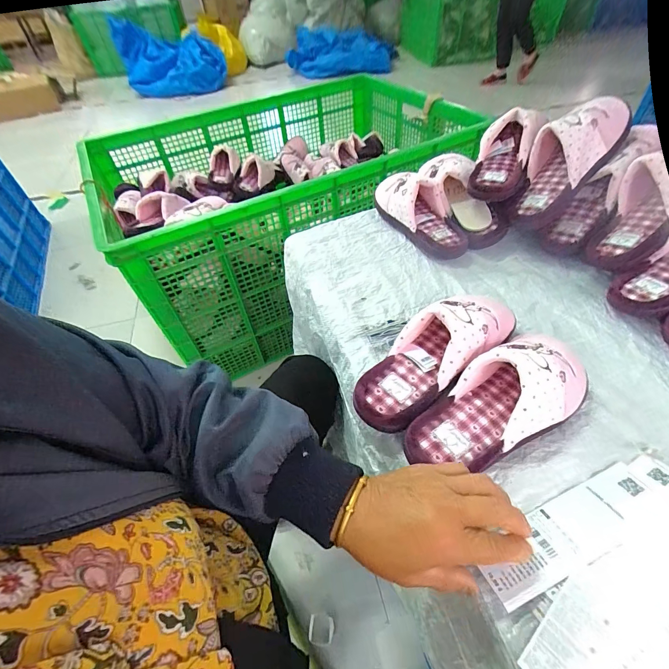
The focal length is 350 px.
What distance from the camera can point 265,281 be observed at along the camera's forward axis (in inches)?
35.01

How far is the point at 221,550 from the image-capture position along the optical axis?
0.312 m

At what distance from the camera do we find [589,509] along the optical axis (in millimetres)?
320

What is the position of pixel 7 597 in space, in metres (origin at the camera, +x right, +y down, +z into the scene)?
(-0.130, 0.104, 0.138)

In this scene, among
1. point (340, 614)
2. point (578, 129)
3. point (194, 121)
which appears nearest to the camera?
point (578, 129)

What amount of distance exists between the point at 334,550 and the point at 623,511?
60.4 centimetres

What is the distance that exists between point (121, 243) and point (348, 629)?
84.6 centimetres

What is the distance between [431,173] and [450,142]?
1.101ft

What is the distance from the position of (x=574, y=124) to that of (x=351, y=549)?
629 millimetres

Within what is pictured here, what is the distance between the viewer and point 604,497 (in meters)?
0.325

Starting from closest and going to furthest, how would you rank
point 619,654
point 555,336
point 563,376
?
point 619,654
point 563,376
point 555,336

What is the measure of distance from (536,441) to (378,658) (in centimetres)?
58.3

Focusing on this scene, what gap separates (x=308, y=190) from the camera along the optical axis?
30.70 inches

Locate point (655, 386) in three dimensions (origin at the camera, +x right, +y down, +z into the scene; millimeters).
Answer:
(375, 60, 405)

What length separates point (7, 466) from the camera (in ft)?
0.502

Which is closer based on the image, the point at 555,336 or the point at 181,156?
the point at 555,336

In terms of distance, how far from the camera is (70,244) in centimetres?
148.3

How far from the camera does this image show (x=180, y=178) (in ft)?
3.315

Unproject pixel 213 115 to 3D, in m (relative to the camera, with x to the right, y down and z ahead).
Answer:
(-0.395, -0.715, 1.127)

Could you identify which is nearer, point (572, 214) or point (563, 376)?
point (563, 376)

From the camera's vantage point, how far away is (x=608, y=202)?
0.517 meters

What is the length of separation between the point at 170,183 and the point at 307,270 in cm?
66.3

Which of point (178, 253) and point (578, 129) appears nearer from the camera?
point (578, 129)
